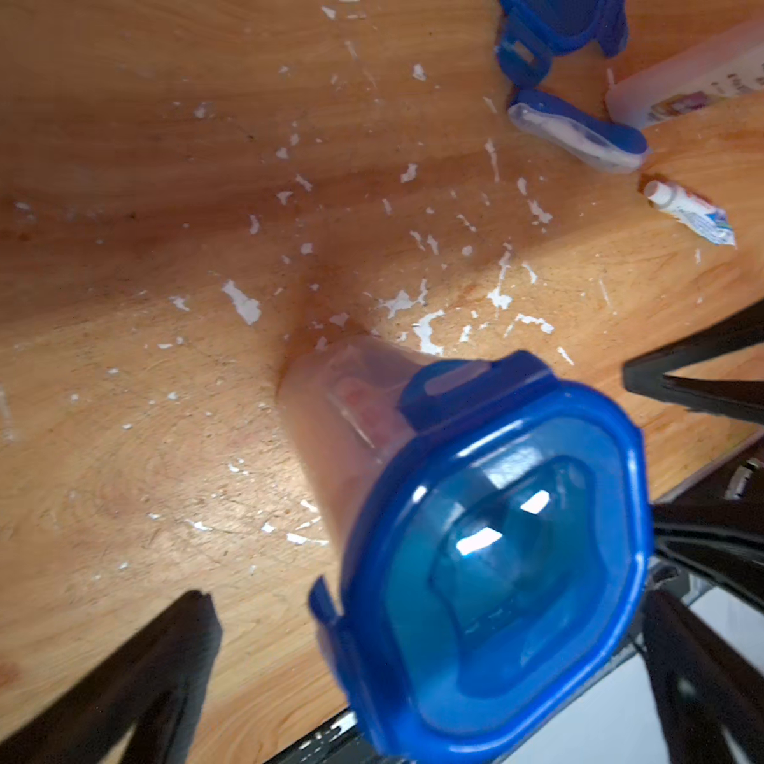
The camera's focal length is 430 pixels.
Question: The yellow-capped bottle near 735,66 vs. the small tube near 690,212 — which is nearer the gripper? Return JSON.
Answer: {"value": "yellow-capped bottle"}

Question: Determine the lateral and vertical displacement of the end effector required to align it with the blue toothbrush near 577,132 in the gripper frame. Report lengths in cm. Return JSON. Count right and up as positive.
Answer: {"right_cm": 8.6, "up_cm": 9.1}

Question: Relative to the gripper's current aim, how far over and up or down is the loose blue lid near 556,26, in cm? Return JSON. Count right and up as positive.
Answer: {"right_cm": 7.1, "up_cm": 14.0}

